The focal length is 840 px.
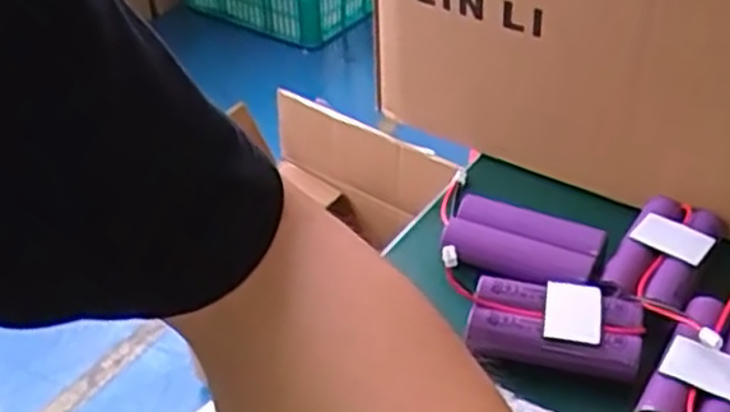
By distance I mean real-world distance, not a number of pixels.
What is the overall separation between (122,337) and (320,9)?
949 millimetres

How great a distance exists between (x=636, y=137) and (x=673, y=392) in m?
0.130

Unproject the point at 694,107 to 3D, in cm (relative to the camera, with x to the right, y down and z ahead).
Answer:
(14.3, -4.3, 35.9)

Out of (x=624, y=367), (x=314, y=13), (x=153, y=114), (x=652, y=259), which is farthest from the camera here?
(x=314, y=13)

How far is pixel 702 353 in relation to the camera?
302mm

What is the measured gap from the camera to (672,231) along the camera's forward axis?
1.171 ft

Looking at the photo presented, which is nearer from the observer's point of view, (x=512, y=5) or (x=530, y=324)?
(x=530, y=324)

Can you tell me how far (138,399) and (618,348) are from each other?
104.1 centimetres

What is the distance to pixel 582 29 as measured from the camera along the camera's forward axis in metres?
0.353

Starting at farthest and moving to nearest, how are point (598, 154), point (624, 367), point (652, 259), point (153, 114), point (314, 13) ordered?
point (314, 13) > point (598, 154) > point (652, 259) > point (624, 367) > point (153, 114)

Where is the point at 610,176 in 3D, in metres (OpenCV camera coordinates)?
(0.118, -0.014, 0.397)

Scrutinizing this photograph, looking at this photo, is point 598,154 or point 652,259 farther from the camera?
point 598,154

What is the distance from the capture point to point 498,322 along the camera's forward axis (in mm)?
323

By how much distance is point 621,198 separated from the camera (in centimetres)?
40.1

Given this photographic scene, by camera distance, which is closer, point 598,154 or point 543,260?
point 543,260

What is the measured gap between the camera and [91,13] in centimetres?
22.3

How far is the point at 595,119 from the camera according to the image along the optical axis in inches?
15.08

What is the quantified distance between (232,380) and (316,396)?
0.043 metres

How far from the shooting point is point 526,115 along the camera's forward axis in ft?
1.321

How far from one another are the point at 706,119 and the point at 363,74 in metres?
1.620

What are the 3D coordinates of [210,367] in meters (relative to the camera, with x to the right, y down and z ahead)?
(-0.050, 0.052, 0.272)

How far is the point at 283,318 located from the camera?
24.8 cm

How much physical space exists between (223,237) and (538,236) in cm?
15.8
